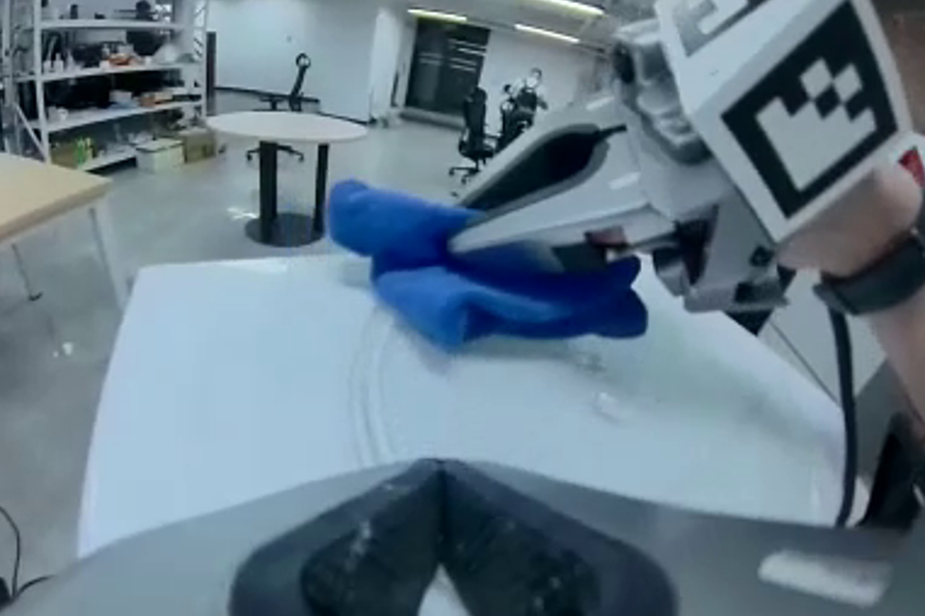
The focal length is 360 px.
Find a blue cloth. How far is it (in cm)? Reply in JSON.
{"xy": [460, 301], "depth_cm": 16.5}
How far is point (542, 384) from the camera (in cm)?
15.6
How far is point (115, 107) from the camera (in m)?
2.767
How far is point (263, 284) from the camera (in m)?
0.190
